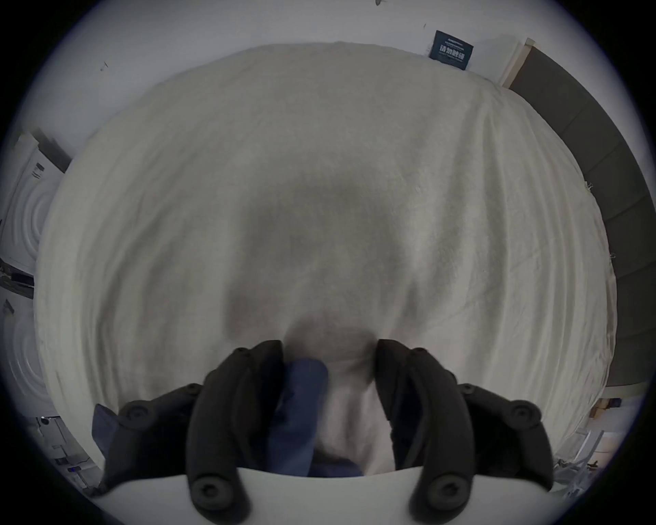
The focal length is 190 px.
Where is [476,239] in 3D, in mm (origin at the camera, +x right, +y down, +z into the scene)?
(128, -20, 135)

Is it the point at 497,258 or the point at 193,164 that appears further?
the point at 193,164

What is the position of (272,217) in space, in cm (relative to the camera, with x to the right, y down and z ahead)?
(-4.1, -3.3, 13.6)

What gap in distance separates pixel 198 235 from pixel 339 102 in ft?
0.691

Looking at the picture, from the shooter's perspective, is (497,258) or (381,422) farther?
(497,258)

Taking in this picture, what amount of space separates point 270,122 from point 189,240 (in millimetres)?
146

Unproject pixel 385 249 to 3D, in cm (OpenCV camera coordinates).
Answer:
(4.0, -0.9, 13.1)

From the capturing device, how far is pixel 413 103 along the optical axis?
7.28 inches

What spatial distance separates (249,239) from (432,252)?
0.135 meters

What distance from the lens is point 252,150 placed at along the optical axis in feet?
0.507

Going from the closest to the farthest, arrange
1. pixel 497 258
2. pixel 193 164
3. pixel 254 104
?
pixel 497 258, pixel 193 164, pixel 254 104

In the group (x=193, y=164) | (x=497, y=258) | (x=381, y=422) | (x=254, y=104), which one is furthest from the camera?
(x=254, y=104)

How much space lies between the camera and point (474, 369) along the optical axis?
111 millimetres

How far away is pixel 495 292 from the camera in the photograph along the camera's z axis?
0.409ft

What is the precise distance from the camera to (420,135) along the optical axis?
0.541 feet

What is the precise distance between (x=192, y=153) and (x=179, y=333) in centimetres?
18.3

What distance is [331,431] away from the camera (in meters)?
0.106

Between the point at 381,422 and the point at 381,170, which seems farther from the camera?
the point at 381,170

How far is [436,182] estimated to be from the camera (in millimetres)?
148

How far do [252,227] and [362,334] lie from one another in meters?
0.107

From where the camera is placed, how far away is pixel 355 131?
162 millimetres

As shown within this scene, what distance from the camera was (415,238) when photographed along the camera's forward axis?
13.4cm

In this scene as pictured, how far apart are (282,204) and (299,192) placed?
0.016m
